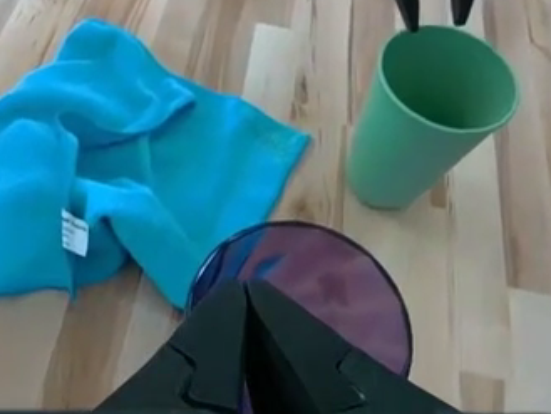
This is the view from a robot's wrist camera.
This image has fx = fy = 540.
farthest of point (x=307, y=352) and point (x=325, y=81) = point (x=325, y=81)
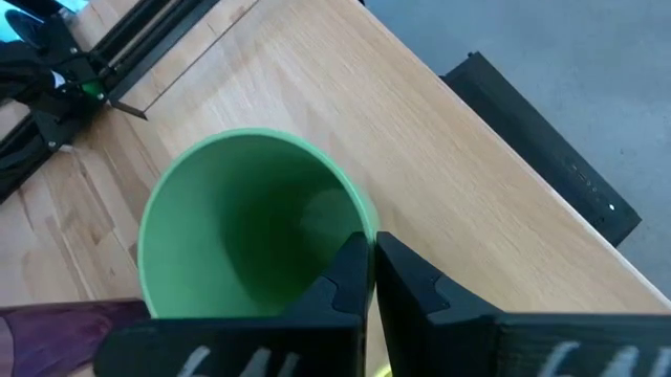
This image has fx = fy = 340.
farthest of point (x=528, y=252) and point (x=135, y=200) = point (x=135, y=200)
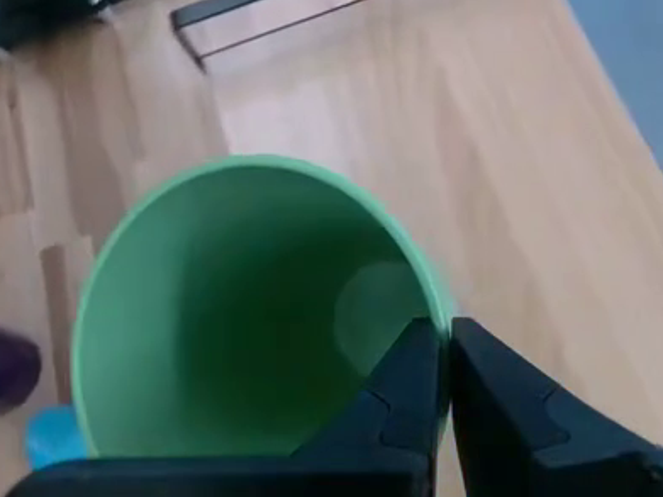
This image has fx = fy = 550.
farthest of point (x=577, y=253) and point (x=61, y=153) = point (x=61, y=153)
